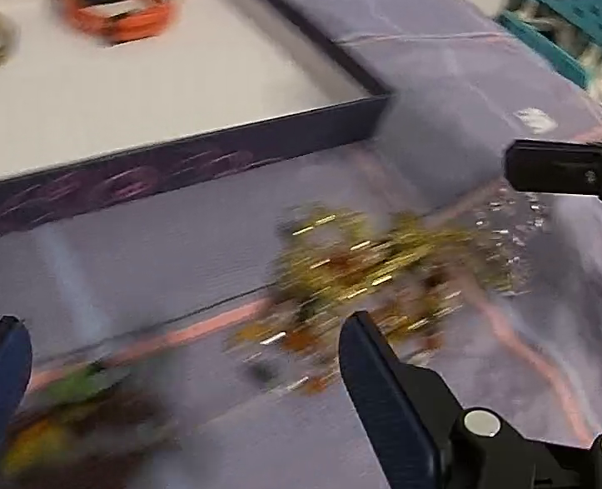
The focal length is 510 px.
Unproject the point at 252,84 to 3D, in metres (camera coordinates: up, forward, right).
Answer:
(0.091, 0.281, -0.026)

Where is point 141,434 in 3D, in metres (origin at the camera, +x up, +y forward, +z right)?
(-0.060, 0.146, -0.047)

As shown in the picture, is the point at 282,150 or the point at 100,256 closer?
the point at 100,256

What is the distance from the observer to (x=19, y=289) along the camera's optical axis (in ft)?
0.52

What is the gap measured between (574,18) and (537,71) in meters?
0.46

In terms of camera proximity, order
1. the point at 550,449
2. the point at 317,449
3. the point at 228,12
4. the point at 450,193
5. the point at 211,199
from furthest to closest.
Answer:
the point at 228,12
the point at 450,193
the point at 211,199
the point at 317,449
the point at 550,449

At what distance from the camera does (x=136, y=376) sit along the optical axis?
0.515 ft

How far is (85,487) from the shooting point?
0.13 metres

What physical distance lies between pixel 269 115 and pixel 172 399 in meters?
0.16

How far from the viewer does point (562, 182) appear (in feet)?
0.66

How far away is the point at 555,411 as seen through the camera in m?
0.21

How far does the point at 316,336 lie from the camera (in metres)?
0.19

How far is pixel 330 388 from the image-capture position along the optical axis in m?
0.18

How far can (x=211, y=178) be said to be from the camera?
0.22m

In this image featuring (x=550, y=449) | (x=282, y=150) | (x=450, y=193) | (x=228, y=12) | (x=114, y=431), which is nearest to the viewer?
(x=550, y=449)

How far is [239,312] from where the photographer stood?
18.7 centimetres

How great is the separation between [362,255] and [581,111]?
36.8cm

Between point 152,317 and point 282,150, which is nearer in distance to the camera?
point 152,317

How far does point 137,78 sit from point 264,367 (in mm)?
167

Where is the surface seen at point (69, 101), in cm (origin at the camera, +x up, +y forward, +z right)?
(6.9, 22.3, -11.1)

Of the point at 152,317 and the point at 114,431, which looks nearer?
the point at 114,431

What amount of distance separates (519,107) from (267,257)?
0.30 metres
